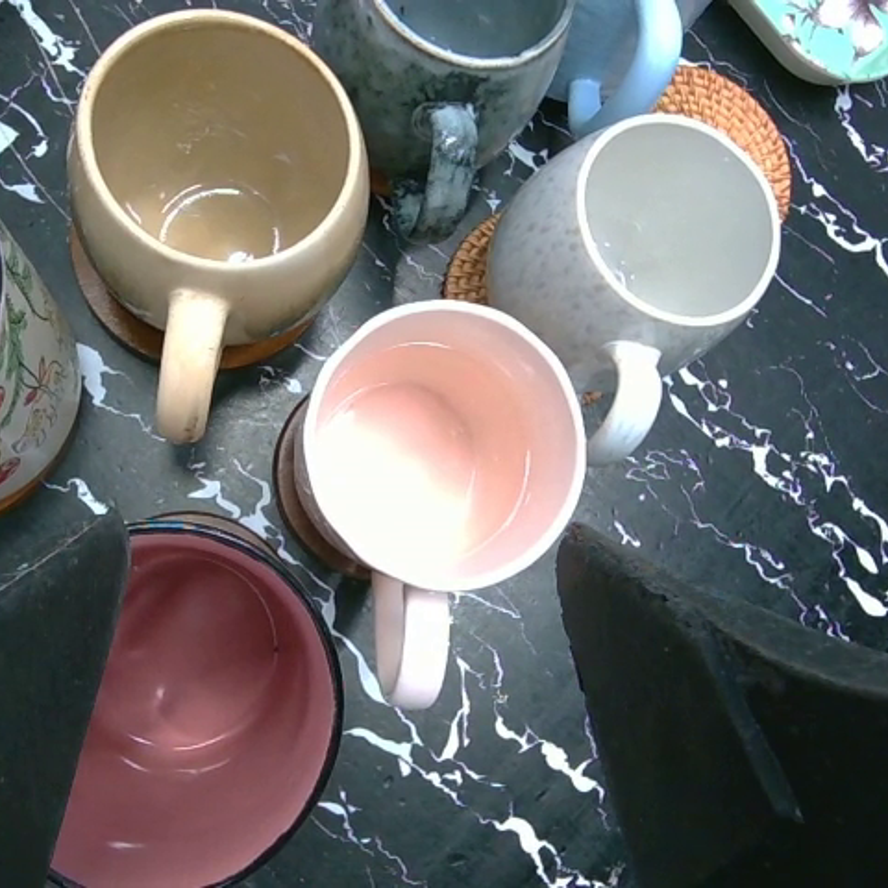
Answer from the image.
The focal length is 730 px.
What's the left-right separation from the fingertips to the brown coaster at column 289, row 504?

2.3 cm left

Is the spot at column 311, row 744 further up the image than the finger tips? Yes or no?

no

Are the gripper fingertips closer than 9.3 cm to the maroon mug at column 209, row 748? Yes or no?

no

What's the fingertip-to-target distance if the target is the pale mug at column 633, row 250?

21.9 cm

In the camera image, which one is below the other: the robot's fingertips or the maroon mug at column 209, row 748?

the maroon mug at column 209, row 748

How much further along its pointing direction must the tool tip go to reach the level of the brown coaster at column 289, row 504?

9.3 cm

